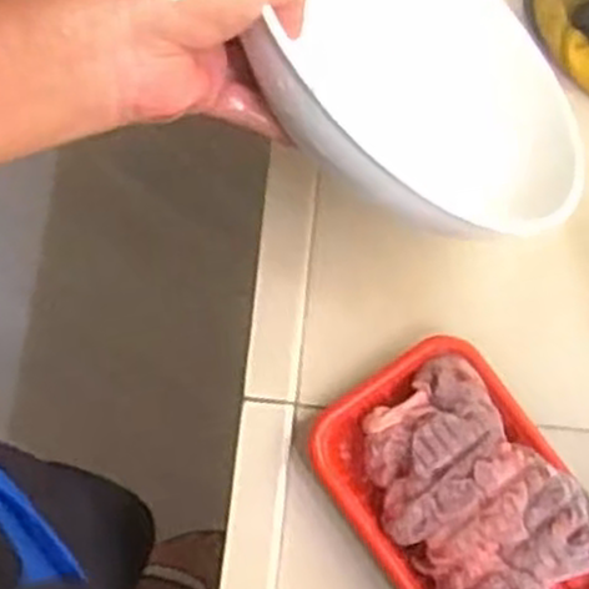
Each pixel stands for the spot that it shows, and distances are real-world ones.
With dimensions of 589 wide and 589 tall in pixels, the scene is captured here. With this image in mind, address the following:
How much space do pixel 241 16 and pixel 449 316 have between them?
237mm

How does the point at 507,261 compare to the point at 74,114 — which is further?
the point at 507,261

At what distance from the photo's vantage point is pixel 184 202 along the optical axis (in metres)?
1.408

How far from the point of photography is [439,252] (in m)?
0.569

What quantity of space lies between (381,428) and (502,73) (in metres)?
0.208

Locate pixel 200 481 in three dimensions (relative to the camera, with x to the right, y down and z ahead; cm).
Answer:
(-13.3, 26.6, 141.9)

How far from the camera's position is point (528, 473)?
1.657 feet

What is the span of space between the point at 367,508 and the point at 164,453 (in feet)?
3.046

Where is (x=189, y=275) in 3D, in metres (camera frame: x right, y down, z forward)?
(-0.150, -0.028, 1.429)

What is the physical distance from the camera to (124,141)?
1.390 m

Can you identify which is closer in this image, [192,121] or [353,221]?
[353,221]

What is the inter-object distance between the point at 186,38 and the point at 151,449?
3.615 feet

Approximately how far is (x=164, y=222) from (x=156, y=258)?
5.3cm

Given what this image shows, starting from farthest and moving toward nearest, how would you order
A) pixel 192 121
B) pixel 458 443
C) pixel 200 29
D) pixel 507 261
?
pixel 192 121 → pixel 507 261 → pixel 458 443 → pixel 200 29

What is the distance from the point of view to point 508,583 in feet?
1.621

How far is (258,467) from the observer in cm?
55.5

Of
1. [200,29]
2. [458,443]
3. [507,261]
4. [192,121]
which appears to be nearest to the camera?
[200,29]

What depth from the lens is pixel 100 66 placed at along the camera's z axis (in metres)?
0.386

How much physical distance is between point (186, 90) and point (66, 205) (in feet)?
3.480

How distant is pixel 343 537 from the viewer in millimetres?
551

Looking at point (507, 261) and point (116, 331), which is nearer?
point (507, 261)

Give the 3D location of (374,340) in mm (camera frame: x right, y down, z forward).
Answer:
(47, 27, 575)

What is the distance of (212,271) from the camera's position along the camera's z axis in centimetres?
142.4
